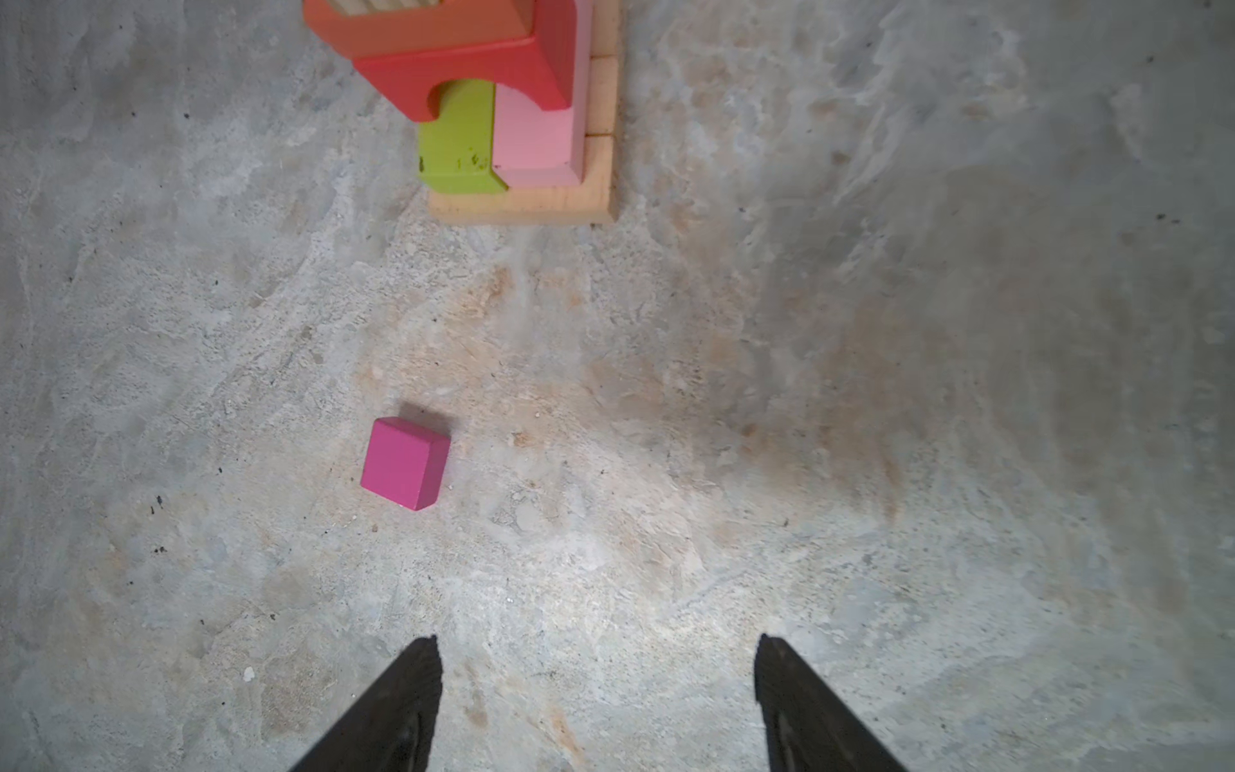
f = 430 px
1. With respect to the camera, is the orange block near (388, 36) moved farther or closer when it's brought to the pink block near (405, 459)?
farther
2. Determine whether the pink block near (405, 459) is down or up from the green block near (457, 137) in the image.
down
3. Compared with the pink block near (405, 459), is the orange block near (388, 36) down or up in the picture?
up
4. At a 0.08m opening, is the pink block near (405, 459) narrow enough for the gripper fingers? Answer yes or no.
Yes
